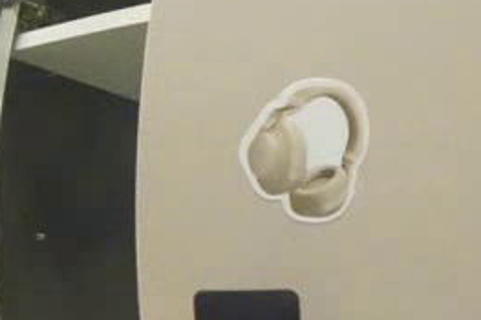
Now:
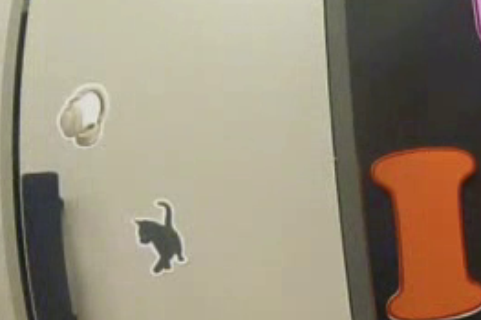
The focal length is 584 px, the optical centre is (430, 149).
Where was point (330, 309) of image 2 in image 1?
out of view
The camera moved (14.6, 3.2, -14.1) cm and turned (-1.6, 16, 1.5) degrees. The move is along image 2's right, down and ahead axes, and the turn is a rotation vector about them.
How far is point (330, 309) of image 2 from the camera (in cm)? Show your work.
Same point in image 1: out of view, so can't triangulate
Depth by eye: about 43.4 cm
